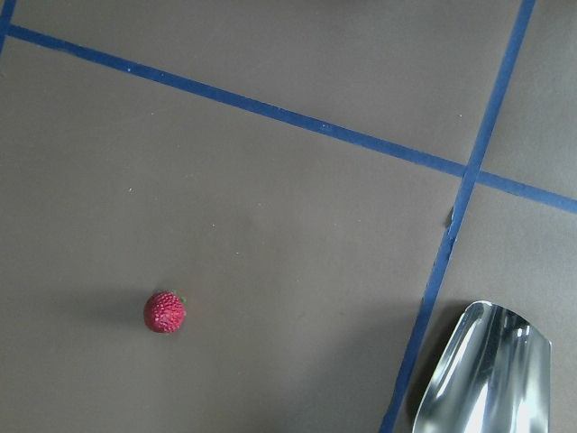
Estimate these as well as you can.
Would the strawberry located at (163,313) make it through a 75 millimeters-wide passage?
Yes.
From this vantage point, how far off is the metal scoop located at (481,374)? (in millimetres) Tell me briefly.
It's roughly 315 millimeters from the lens.
